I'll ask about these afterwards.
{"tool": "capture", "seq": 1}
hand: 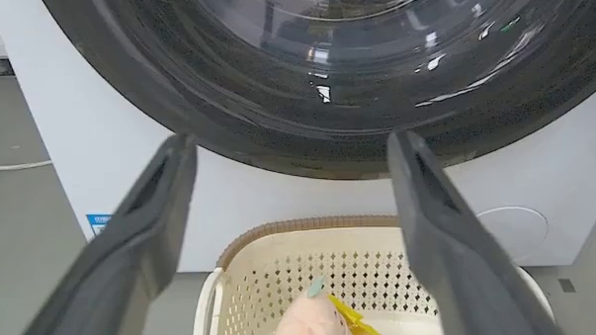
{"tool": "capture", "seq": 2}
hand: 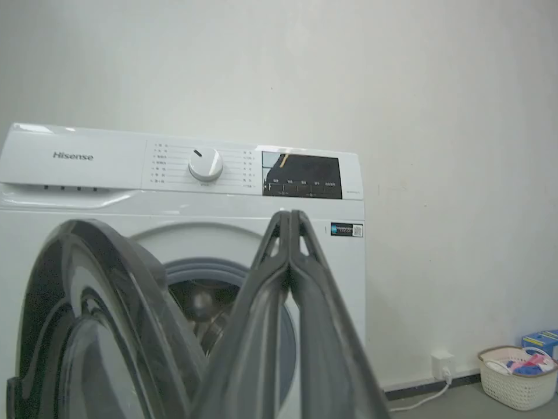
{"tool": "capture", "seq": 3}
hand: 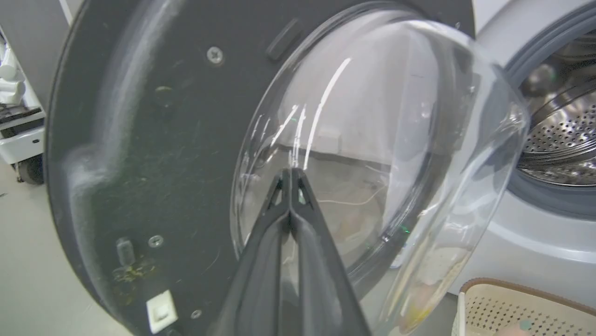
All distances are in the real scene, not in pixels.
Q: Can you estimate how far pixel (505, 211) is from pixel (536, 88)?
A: ~8.9 in.
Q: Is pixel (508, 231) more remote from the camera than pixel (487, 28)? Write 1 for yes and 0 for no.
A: 1
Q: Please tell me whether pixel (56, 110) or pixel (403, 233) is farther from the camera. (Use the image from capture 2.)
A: Pixel (403, 233).
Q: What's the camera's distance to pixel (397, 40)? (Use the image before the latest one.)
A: ~45.7 in.
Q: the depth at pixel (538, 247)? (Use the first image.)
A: ~23.5 in.
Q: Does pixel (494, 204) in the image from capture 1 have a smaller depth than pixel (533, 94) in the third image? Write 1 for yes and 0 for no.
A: 0
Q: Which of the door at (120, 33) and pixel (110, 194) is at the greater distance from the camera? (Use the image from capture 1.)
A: Pixel (110, 194).
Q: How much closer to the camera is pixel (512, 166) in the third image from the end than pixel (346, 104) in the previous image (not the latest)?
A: 24.3 in.
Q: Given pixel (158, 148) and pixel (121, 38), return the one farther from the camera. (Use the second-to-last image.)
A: Pixel (121, 38).
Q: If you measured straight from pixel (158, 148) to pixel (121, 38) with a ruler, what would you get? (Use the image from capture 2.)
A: ~31.9 in.
